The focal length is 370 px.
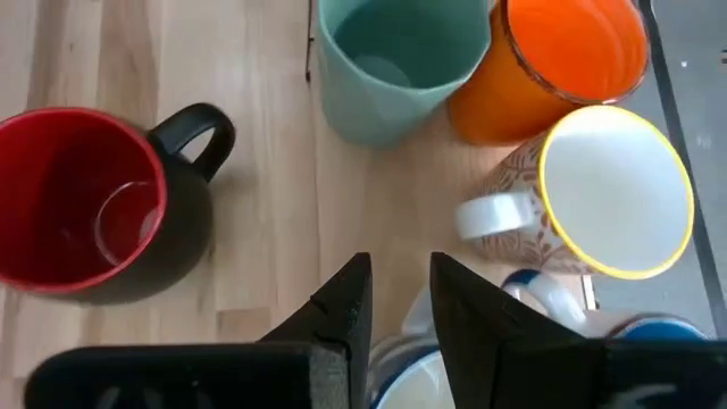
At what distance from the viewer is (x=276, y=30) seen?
12.67 inches

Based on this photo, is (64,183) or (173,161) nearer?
(173,161)

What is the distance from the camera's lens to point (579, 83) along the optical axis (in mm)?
204

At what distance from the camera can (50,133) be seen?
18.0 cm

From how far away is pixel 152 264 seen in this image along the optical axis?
0.182 meters

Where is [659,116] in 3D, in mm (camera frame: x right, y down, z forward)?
(1216, -376, 1518)

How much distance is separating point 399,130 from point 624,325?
0.505 feet

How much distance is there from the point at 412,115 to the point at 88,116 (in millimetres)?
163

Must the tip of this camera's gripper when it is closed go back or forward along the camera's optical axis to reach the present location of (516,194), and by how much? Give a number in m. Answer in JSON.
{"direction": "forward", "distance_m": 0.068}

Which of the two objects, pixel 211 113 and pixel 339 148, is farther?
pixel 339 148

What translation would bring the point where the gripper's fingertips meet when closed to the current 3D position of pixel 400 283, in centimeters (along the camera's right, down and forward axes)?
(1.2, 3.4, 14.5)

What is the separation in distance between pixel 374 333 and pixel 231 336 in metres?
0.107

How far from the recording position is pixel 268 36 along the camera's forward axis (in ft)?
1.047

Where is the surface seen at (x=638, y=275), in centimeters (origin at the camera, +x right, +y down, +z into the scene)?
(12.6, 3.2, 16.9)

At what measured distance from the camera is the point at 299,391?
0.119ft

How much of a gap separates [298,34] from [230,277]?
216mm

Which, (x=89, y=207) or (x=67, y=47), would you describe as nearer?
(x=89, y=207)

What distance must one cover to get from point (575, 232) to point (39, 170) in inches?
10.76

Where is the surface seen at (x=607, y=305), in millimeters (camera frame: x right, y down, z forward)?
(852, 350, 1297)

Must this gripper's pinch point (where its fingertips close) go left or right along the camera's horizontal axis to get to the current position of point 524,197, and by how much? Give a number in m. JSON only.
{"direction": "right", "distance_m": 0.065}

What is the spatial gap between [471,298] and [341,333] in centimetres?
3.0

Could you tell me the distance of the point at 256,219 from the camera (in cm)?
28.7

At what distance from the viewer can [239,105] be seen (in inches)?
11.88

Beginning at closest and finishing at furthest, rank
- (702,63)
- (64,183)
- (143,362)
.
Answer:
(143,362) → (64,183) → (702,63)

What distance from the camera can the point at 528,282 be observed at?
0.634 feet

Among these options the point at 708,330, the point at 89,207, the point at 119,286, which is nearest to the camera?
the point at 119,286

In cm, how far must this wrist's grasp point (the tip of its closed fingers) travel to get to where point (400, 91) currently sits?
9.7
